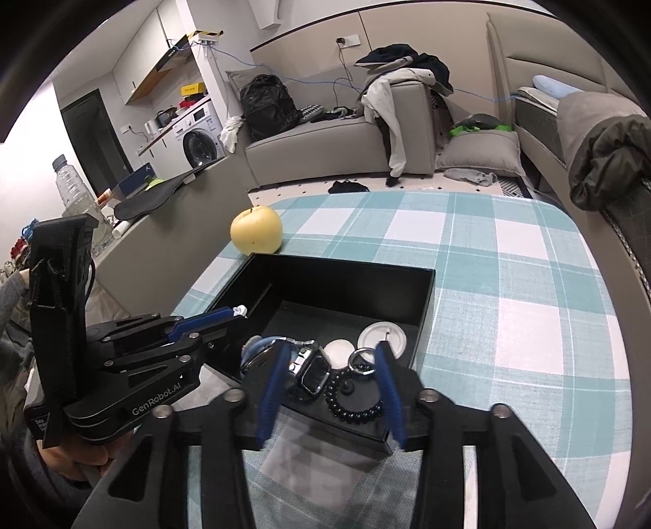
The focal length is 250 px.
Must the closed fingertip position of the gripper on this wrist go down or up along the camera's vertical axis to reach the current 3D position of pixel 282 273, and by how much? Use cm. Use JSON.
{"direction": "up", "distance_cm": 4.5}

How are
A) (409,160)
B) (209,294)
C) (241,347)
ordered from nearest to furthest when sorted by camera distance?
(241,347)
(209,294)
(409,160)

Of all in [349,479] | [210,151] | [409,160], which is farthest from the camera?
[210,151]

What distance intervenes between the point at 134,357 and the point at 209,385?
0.133m

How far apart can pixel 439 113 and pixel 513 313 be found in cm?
170.1

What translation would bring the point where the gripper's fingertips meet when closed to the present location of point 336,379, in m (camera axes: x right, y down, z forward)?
(0.002, 0.042, 0.063)

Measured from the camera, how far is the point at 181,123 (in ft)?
5.145

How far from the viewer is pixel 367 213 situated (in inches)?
14.64

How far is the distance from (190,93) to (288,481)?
246.5 cm

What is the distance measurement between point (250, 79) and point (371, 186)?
1.285 metres

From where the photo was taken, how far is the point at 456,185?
1044mm

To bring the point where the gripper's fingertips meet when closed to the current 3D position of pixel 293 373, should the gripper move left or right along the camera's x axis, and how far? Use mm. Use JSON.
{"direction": "left", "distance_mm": 29}

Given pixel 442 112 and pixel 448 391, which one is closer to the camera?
pixel 448 391

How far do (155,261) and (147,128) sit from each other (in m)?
2.761

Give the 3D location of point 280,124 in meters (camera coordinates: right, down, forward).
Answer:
(-0.324, -0.974, 1.304)

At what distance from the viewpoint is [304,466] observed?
15.0cm

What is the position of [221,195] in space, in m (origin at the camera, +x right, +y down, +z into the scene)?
(-0.221, -0.170, 0.440)

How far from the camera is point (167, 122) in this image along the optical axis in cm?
172.2

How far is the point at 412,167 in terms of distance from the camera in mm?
1122

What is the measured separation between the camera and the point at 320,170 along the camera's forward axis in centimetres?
134.8

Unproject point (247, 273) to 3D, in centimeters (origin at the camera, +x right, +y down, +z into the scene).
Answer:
(-8.2, -0.8, 23.0)

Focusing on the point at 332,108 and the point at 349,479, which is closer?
the point at 349,479

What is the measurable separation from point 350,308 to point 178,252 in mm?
336

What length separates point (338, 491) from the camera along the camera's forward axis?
13.1cm

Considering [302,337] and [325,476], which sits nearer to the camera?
[325,476]

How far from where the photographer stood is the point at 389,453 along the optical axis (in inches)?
5.40

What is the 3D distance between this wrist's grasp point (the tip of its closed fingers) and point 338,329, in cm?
10.4
